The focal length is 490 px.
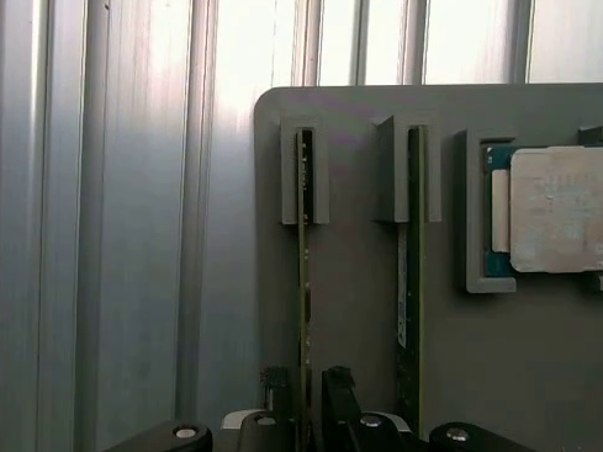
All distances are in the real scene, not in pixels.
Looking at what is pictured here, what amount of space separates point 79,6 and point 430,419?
0.673ft

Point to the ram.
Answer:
[303, 274]

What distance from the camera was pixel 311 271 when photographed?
17.9cm

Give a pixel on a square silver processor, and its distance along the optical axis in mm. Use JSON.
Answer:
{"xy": [560, 208], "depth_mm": 171}

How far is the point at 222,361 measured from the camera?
0.185 meters

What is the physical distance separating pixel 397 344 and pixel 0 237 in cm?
15.6

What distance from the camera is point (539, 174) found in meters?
0.170

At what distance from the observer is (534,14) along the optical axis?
19.0 cm

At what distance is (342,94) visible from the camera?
0.589 feet

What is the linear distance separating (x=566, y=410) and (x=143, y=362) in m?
0.162

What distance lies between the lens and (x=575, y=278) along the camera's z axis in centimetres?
18.6

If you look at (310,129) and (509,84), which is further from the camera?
(509,84)

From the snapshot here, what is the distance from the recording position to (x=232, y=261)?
184mm

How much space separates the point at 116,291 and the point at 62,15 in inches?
4.23

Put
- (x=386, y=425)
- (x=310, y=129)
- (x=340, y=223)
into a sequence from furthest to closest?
(x=340, y=223), (x=310, y=129), (x=386, y=425)

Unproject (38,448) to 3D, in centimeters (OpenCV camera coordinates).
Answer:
(-10.4, 8.8, 18.3)

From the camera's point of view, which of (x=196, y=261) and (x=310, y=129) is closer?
(x=310, y=129)

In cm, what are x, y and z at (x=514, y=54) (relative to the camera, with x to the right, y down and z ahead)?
(8.1, -6.5, 19.0)

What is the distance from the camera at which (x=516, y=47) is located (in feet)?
0.624

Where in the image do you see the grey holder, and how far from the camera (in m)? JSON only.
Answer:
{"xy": [355, 333], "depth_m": 0.181}
